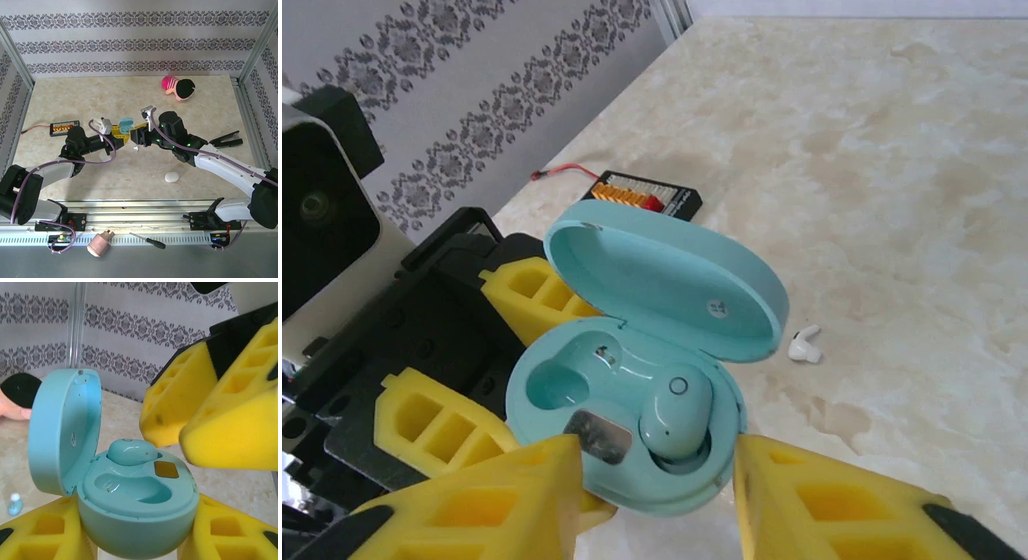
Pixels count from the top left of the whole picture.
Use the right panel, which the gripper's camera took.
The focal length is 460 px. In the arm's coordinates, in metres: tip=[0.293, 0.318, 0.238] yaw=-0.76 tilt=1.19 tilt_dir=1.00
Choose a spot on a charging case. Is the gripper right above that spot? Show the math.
Charging case: pixel (631, 403)
Where the gripper would land: (663, 461)
Offset right in the image ≈ -0.007 m
Offset up in the image ≈ 0.014 m
Image right, in the arm's axes = (cos(yaw), sin(yaw)) = (cos(-0.76), sin(-0.76)) = (0.725, -0.689)
Image up, in the arm's axes = (-sin(yaw), cos(yaw)) = (0.689, 0.725)
Move = offset right × image right + offset up × image up = -0.007 × (0.725, -0.689) + 0.014 × (0.689, 0.725) = (0.005, 0.015) m
Target = tip + move = (0.293, 0.318) + (0.005, 0.015) = (0.298, 0.333) m
Length of the move = √(0.005² + 0.015²) = 0.016 m
Lined up (within 0.02 m)? 0.016 < 0.02, so yes
